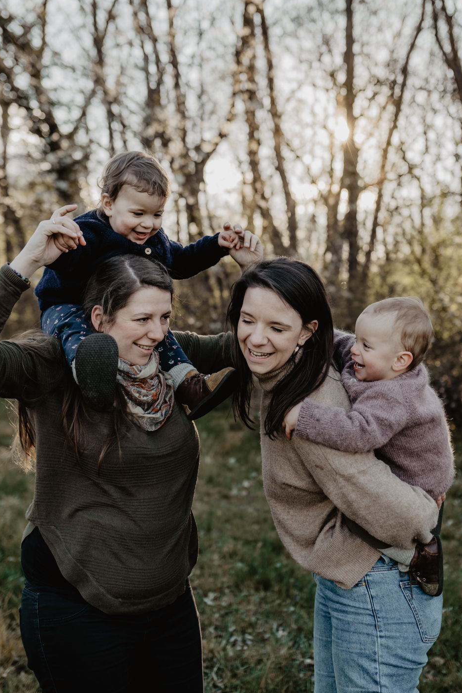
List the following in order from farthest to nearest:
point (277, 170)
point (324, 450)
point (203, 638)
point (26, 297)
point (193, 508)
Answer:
point (26, 297)
point (277, 170)
point (193, 508)
point (203, 638)
point (324, 450)

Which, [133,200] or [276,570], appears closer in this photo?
[133,200]

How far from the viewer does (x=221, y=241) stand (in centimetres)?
241

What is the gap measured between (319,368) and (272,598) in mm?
2821

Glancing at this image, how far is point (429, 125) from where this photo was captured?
31.6 feet

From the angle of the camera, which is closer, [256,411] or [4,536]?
[4,536]

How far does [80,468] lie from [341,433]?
2.69 ft

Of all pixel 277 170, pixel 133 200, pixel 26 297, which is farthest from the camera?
pixel 26 297

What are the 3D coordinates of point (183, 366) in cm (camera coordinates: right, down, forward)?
(-19, 8, 227)

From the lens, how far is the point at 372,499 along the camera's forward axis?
64.3 inches

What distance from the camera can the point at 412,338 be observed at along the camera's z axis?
183 centimetres

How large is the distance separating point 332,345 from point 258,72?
8.34m

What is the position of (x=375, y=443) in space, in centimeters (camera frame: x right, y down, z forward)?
(41, 28, 164)

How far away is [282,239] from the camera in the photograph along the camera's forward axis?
9478 millimetres

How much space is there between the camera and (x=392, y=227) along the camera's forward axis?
8.94m

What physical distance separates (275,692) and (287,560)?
59.1 inches

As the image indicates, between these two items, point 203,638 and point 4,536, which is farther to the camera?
point 4,536

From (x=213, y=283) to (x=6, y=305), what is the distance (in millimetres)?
8270

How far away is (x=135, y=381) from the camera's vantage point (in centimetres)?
186

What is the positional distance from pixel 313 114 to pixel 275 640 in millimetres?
8239

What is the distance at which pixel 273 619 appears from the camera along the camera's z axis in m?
3.80

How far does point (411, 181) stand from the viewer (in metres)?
9.11

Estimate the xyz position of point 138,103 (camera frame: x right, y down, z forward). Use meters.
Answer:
(-1.45, -3.79, 9.03)
